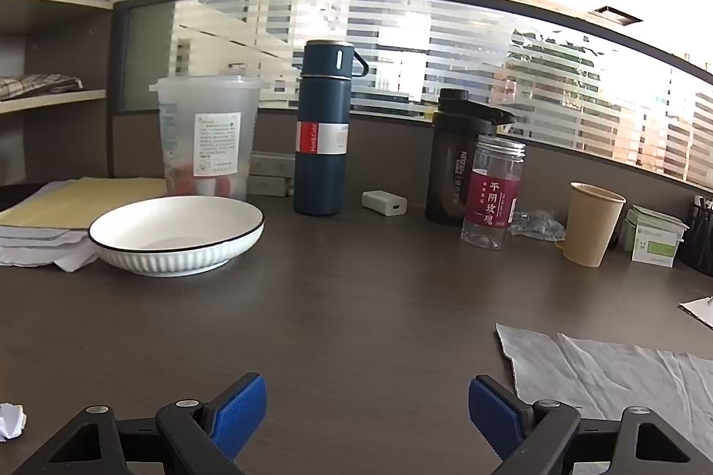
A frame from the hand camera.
(1) From the camera's point of view, is the white bowl at pixel [176, 235] or the blue flask at pixel [325, 131] farther away?
Solution: The blue flask
(2) Determine whether the jar at pixel [493, 197] is narrower than 0.1 m. Return a boolean.
Solution: True
(3) How far away from the viewer does the plastic tub at pixel [207, 136] sit? Report lengths in metres. No need to be exact.
Solution: ~0.45 m
